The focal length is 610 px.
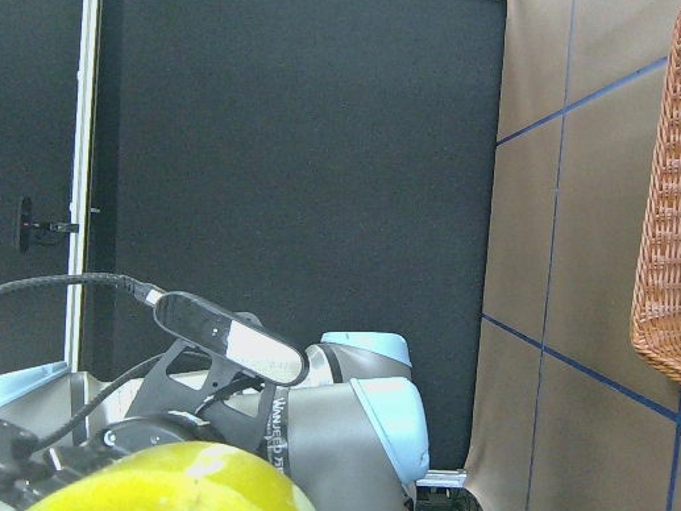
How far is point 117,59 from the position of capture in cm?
121.7

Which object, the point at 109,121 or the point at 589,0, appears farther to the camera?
the point at 109,121

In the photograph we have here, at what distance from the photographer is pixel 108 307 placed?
4.254 feet

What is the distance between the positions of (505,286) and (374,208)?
0.31m

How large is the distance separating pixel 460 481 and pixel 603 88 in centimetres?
83.3

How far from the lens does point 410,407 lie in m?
0.40

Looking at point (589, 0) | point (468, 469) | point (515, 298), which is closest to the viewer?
point (589, 0)

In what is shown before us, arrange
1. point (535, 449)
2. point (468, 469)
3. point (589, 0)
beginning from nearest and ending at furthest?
point (589, 0) < point (535, 449) < point (468, 469)

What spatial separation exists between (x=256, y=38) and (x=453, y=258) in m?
0.59

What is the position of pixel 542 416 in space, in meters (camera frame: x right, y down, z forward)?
(0.297, 0.238, 0.881)

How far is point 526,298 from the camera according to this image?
0.97 meters

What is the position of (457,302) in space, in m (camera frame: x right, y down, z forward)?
(0.241, 0.096, 1.242)

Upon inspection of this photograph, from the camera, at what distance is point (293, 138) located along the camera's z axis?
4.014 feet

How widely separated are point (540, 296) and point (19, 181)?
3.402 ft

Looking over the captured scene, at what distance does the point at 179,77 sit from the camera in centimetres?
121.7

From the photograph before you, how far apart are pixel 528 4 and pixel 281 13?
469 millimetres

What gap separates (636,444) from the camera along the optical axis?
637mm

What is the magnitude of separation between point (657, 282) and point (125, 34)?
107.0cm

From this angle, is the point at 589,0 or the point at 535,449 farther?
the point at 535,449

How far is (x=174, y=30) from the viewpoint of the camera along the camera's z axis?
47.64 inches

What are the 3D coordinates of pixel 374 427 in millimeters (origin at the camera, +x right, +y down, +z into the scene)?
(22, 108, 381)

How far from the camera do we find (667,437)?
0.59 metres
